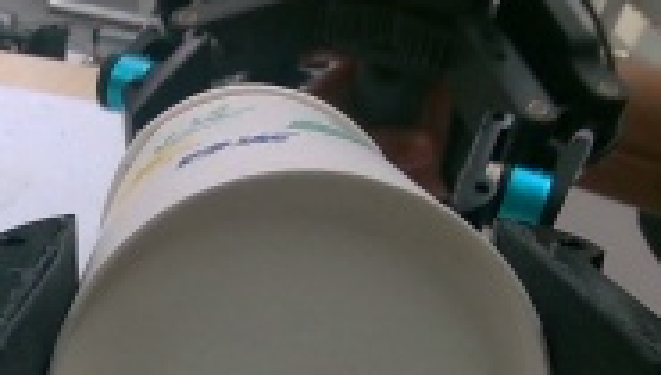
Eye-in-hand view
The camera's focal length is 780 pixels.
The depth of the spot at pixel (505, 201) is 18 centimetres.
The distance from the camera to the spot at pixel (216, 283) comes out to 8 centimetres.
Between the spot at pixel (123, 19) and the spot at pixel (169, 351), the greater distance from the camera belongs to the spot at pixel (123, 19).
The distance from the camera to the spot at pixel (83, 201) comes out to 39 centimetres.
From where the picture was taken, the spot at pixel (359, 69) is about 25 centimetres away.
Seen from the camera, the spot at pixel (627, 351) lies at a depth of 8 centimetres.
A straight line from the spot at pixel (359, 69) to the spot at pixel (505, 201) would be 8 centimetres long.
